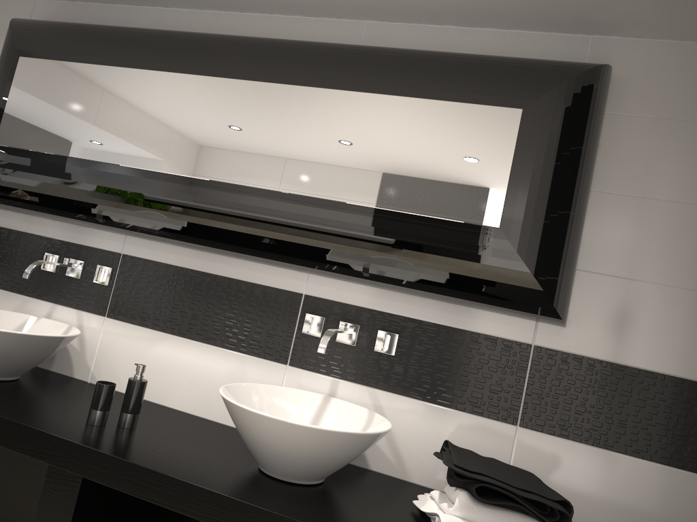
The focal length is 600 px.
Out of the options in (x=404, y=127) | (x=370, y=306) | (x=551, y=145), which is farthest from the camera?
(x=370, y=306)

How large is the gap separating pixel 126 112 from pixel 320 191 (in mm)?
894

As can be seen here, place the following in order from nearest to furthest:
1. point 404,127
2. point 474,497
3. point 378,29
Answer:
1. point 474,497
2. point 404,127
3. point 378,29

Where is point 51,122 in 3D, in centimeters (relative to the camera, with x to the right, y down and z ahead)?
(-122, -49, 248)

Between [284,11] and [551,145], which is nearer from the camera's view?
[551,145]

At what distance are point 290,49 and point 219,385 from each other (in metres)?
1.31

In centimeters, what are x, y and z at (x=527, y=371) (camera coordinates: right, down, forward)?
(61, 44, 205)

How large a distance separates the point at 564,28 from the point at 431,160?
0.72 metres

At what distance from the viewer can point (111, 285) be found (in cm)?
258

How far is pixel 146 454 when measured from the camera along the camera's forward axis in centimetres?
178

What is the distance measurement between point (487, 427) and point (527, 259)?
61 cm

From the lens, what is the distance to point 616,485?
192cm

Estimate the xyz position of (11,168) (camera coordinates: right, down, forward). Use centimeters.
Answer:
(-141, -30, 252)

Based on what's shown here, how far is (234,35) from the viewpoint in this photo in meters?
2.40

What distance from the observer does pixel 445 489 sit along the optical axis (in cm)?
193

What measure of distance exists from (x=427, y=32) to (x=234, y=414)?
1.57 m

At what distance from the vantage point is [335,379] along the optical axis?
223cm

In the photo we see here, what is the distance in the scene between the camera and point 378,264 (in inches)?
80.6

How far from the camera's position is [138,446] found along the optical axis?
184 centimetres

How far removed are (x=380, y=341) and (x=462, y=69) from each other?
99 centimetres

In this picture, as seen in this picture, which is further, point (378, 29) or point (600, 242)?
point (378, 29)

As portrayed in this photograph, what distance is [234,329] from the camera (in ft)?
7.81

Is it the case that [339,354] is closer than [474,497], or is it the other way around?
[474,497]
